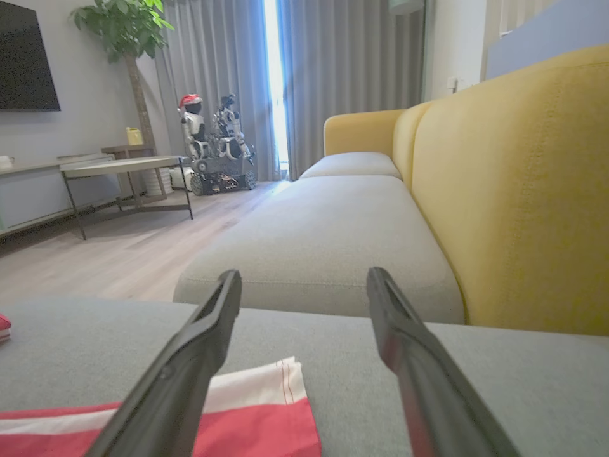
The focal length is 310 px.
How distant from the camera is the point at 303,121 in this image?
12.050 ft

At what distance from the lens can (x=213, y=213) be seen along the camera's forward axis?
2515 millimetres

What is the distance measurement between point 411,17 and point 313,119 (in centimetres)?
134.9

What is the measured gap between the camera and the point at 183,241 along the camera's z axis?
1.89 meters

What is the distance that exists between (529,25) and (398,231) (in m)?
0.94

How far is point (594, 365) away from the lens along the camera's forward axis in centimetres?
27.4

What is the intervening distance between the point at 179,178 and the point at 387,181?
2.94m

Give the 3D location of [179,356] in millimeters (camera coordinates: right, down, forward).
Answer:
(-29, 29, 69)

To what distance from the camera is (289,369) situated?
25.9 centimetres

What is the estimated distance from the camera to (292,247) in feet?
2.14

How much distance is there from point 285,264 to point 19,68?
9.373 ft

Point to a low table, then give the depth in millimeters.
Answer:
(128, 167), 2006 millimeters

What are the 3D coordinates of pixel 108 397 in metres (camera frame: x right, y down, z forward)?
(-0.175, 0.151, 0.260)

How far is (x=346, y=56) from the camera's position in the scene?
3.41 metres

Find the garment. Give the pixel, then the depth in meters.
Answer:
(248,424), 0.208 meters

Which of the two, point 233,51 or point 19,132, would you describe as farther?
point 233,51

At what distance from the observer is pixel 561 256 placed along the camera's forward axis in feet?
1.33

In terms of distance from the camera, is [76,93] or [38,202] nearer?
[38,202]

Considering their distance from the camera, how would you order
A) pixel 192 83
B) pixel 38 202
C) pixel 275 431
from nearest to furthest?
1. pixel 275 431
2. pixel 38 202
3. pixel 192 83
